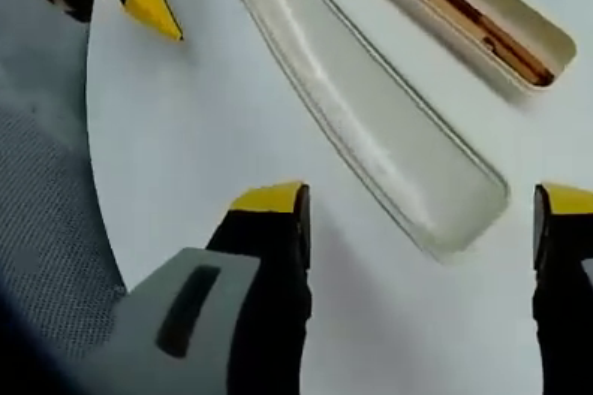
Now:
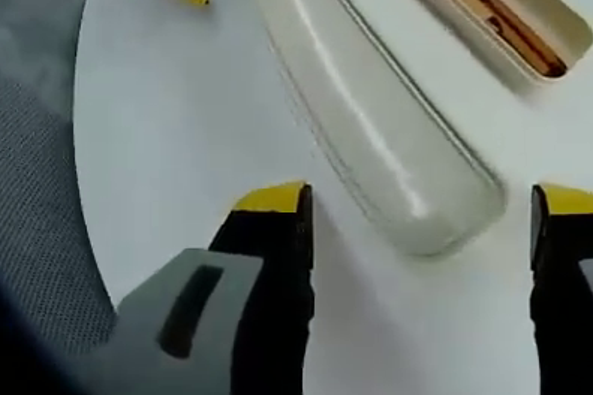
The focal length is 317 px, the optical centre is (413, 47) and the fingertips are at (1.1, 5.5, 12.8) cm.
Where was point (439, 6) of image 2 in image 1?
[438, 30]
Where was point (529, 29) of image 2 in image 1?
[518, 44]
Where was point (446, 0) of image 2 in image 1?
[444, 24]
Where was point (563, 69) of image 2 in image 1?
[551, 78]
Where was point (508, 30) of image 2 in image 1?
[500, 48]
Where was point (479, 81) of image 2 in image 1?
[478, 94]
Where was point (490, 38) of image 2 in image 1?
[483, 54]
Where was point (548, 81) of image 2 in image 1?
[538, 90]
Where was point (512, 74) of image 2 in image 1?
[505, 85]
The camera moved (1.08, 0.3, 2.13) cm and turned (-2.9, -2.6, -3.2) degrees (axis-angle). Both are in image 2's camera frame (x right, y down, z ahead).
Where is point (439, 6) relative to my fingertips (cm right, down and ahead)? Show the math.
Match in image 1: (438, 30)
Lens distortion: small
Corrected for the turn = (438, 30) rotated by (2.9, 2.6, 3.2) degrees = (454, 16)
Disparity in x = 454 - 439 = 15 px
Pixels from centre = 454 - 413 = 41 px
Depth = (focal length × move right - pixels from centre × move ahead) / disparity = (317 × 1.08 - 41 × 2.13) / 15 = (342.36 - 87.33) / 15 = 255.03 / 15 = 17.0 cm
Right of the camera = (x - centre x) × depth / focal length = (439 - 413) × 17.0 / 317 = 1.4 cm
Down from the camera = (y - centre y) × depth / focal length = (6 - 47) × 17.0 / 317 = -2.2 cm
From the fingertips = (right, down, depth) - fingertips = (1.4, -2.2, 17.0) - (1.1, 5.5, 12.8) = (0.3, -7.7, 4.2) cm
Between the fingers? no
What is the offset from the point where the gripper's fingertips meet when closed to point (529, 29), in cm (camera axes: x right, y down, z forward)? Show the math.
Match in image 1: (518, 44)
Lens distortion: small
Corrected for the turn = (518, 44) rotated by (2.9, 2.6, 3.2) degrees = (535, 34)
Disparity in x = 535 - 529 = 6 px, too small to triangulate
Depth by eye ≈ 16.9 cm
Right of the camera ≈ 6.4 cm
Down from the camera ≈ -1.0 cm
From the fingertips = (right, down, depth) - fingertips = (6.4, -1.0, 16.9) - (1.1, 5.5, 12.8) = (5.3, -6.5, 4.1) cm
Between the fingers? no
